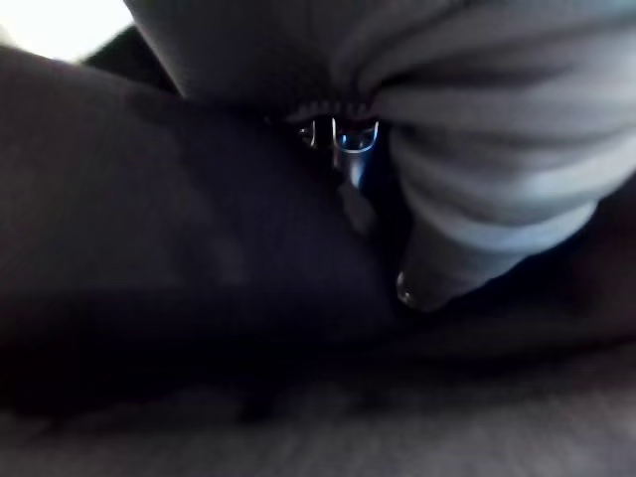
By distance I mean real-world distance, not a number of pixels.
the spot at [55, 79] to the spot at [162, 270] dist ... 0.054 m
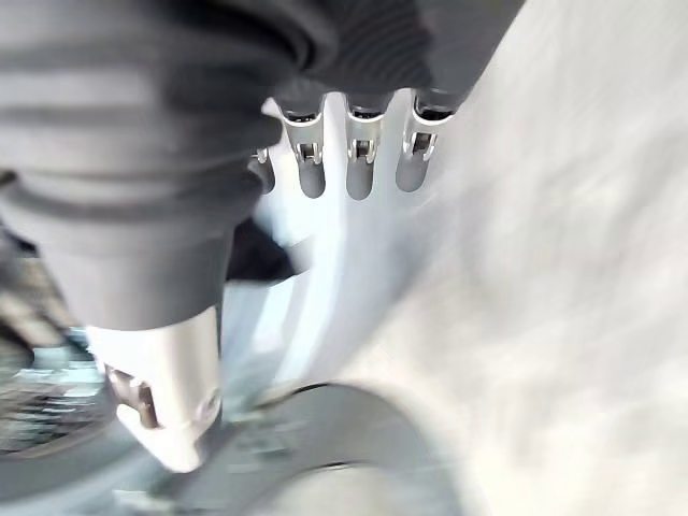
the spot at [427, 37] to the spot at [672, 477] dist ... 0.639 m
